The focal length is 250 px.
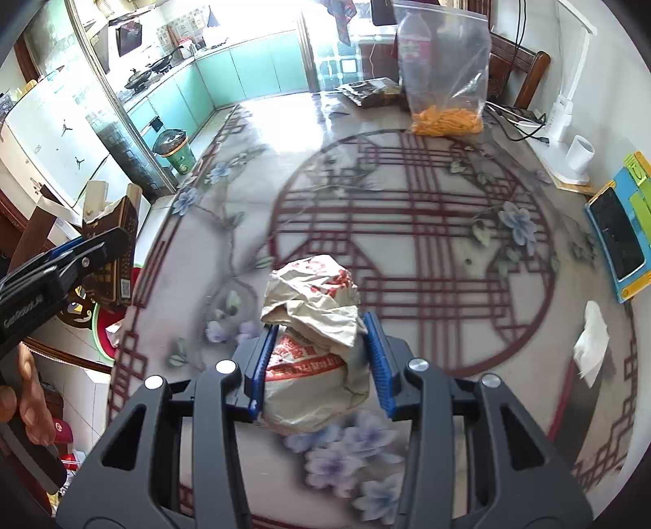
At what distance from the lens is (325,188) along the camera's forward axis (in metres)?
0.37

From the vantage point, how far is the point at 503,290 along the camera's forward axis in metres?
0.25

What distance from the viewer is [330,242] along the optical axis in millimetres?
317

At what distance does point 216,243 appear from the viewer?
346 millimetres

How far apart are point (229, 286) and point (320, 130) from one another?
346 millimetres

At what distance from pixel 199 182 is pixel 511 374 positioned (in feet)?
1.91

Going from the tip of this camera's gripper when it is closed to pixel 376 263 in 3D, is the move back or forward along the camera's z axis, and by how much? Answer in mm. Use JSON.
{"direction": "forward", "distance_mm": 164}

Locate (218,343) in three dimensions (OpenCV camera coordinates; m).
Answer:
(-0.126, 0.106, 0.268)

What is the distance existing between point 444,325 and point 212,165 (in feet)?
1.63

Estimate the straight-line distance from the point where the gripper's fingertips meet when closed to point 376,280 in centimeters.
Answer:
16.3

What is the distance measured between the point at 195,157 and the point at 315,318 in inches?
90.37

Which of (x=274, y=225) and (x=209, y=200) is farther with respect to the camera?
(x=209, y=200)

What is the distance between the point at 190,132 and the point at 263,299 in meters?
2.51

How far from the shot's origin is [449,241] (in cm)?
29.2

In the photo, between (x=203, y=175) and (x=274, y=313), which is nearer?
(x=274, y=313)

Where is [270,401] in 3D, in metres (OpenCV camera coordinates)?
(-0.019, 0.051, 0.076)

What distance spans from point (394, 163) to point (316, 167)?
0.13 metres

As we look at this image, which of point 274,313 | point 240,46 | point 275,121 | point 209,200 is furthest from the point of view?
point 240,46

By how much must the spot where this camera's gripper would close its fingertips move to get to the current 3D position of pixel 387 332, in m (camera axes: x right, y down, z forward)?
(0.065, 0.045, 0.120)

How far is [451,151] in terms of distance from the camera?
37.9cm

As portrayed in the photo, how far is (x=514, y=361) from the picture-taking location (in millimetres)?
202

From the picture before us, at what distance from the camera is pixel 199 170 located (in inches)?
18.00

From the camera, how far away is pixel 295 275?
0.362 ft

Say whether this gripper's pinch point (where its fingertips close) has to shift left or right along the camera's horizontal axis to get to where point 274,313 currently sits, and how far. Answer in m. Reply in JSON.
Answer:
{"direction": "left", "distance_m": 0.022}

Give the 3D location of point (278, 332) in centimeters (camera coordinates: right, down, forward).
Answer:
(-1.9, 3.2, 9.8)

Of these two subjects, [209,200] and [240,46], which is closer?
[209,200]

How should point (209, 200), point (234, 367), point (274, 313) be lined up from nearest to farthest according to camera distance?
point (234, 367)
point (274, 313)
point (209, 200)
